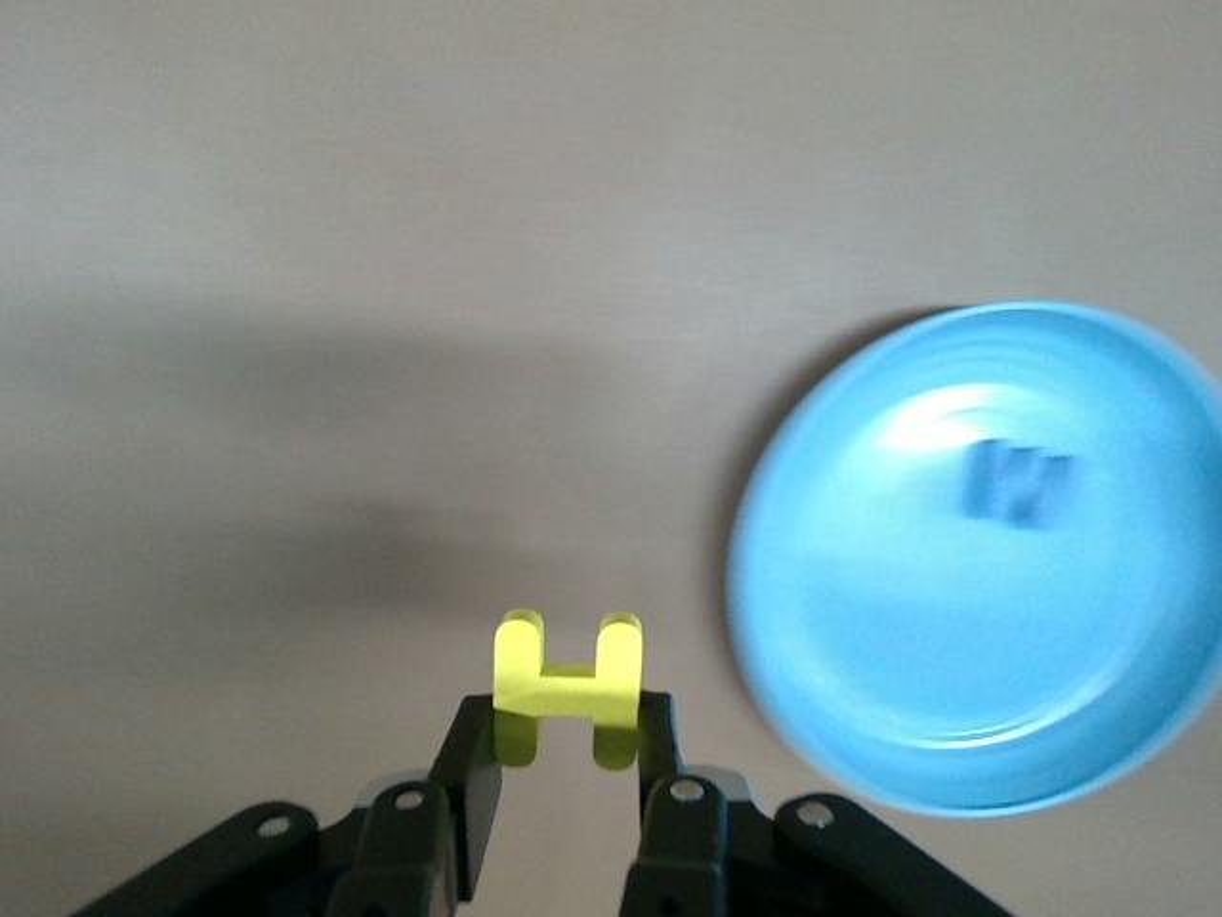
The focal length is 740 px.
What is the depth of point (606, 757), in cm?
14.9
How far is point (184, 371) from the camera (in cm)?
26.6
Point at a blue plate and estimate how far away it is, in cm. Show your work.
Position in the image: (978, 543)
Opposite edges: (974, 308), (974, 814)
Size in pixels = 814 − 308 = 506 px
Physical size ≈ 19.5 cm
Depth = focal length × physical size ÷ size in pixels = 740 × 19.5 ÷ 506 = 28.5 cm
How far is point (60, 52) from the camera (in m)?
0.248
